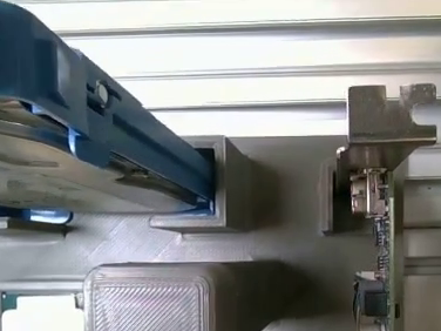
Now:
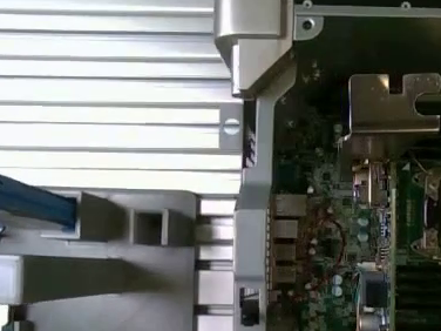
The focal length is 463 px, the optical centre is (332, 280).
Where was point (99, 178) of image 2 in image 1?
[228, 123]
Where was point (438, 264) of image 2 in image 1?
out of view
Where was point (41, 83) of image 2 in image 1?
out of view
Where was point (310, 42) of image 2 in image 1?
out of view
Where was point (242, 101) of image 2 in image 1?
out of view
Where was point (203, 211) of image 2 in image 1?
[414, 174]
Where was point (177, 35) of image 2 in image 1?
out of view
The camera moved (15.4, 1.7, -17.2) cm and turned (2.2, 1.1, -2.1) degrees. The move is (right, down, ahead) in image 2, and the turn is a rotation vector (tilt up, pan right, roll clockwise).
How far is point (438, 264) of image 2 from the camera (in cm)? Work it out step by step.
Match in image 1: out of view, so can't triangulate
Estimated depth ≈ 38.4 cm
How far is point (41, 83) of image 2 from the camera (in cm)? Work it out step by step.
Match in image 1: out of view, so can't triangulate
Estimated depth ≈ 40.6 cm
